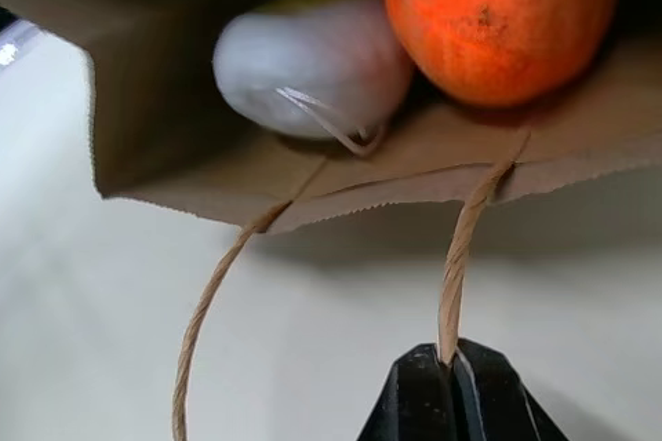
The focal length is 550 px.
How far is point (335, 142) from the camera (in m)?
0.191
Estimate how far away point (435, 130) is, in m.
0.171
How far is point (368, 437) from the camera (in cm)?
7.1
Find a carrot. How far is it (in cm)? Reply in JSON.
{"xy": [498, 28], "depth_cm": 13.4}
